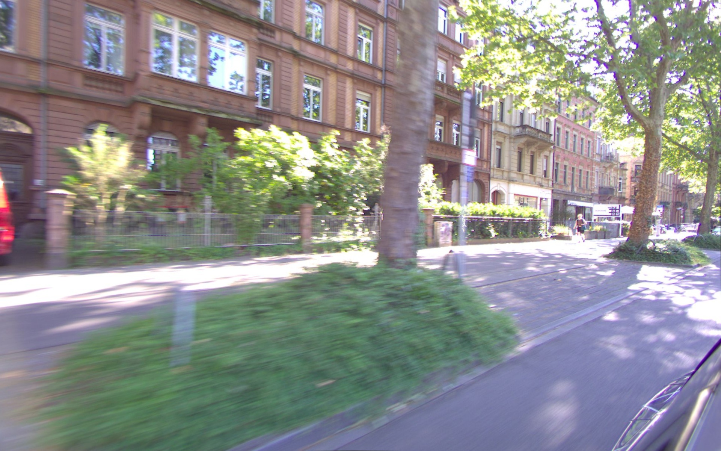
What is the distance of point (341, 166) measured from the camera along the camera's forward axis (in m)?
12.9

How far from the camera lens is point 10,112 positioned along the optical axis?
11.9 metres

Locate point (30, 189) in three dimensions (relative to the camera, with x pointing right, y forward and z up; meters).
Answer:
(-10.70, 12.27, 1.00)

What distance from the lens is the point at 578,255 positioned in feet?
46.4

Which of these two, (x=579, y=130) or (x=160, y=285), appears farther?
(x=579, y=130)

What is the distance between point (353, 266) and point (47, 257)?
21.5 feet

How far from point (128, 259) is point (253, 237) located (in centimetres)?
297

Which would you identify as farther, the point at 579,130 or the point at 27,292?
the point at 579,130

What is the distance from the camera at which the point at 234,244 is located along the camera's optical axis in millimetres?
9930

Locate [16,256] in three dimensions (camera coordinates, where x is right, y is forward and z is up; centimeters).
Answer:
(-776, 854, -79)

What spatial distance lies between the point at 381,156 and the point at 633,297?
15.5m

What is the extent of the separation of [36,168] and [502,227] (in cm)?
1949

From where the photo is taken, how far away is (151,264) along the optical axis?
8296 mm

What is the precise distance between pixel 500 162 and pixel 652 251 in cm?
1808

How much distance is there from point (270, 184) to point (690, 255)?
50.5 feet

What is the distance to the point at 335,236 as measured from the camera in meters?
13.2

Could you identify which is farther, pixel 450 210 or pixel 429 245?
pixel 450 210

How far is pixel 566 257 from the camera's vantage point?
13280 mm

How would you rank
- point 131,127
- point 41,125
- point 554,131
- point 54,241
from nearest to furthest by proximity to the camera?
1. point 54,241
2. point 41,125
3. point 131,127
4. point 554,131

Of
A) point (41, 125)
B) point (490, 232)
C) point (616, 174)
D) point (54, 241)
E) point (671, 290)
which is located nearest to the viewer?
point (54, 241)

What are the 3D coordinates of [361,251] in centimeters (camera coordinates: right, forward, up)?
(8, 546, -43)

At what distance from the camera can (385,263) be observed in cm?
460

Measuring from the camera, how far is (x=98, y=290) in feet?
19.5
